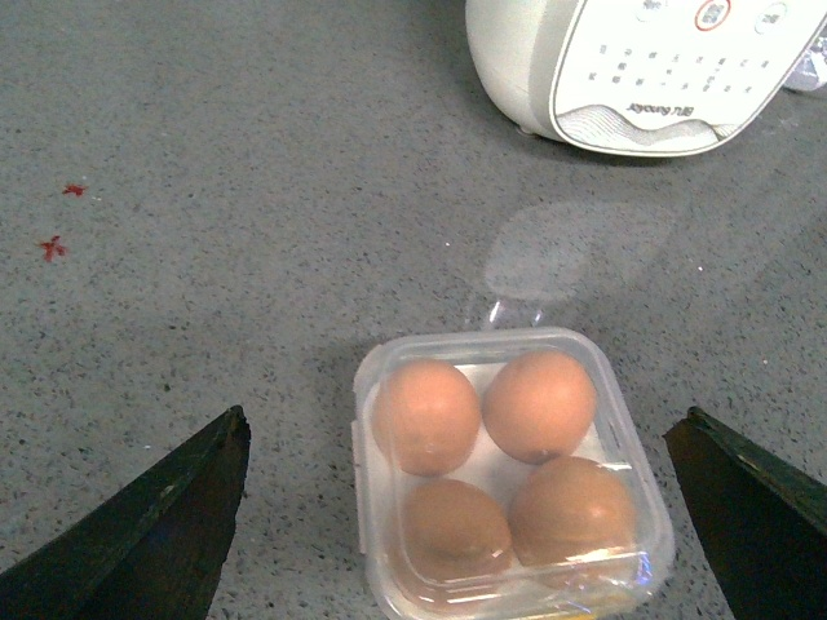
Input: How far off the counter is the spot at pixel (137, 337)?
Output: Around 0.0 cm
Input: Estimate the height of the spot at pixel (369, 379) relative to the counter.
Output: Around 5.1 cm
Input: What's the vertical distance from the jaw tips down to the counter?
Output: Around 12.8 cm
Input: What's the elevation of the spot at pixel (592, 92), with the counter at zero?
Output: Around 6.3 cm
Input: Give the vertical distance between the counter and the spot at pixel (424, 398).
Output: Around 5.9 cm
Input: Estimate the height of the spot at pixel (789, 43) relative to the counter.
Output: Around 10.1 cm
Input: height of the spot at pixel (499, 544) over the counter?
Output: Around 5.2 cm
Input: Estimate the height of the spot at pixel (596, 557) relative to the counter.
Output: Around 5.3 cm
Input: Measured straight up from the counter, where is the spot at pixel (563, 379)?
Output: Around 5.9 cm
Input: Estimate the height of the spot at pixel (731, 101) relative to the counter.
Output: Around 6.5 cm
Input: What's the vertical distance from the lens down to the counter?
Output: Around 22.0 cm
